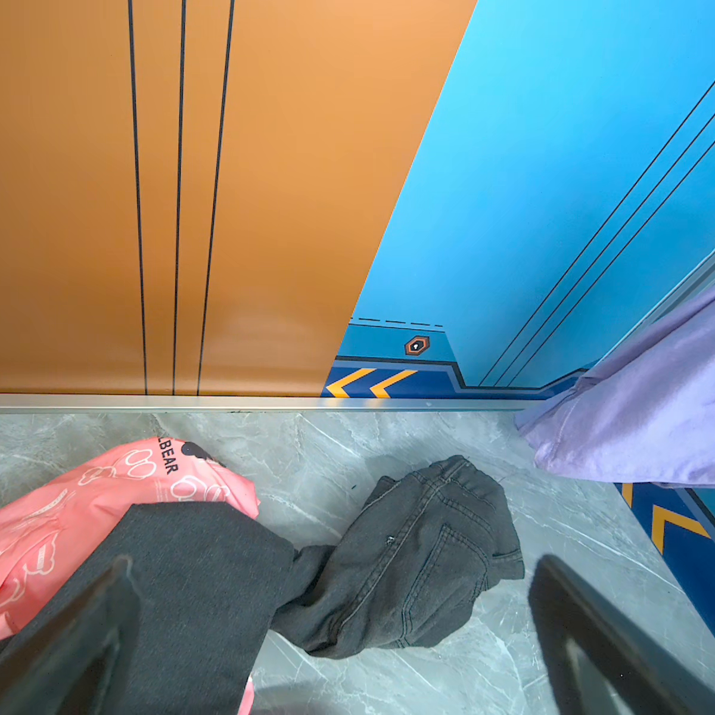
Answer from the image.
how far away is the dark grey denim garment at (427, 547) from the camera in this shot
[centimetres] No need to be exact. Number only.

46

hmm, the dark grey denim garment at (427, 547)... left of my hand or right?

right

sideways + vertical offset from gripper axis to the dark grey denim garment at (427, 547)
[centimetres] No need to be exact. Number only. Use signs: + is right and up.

(10, -30)

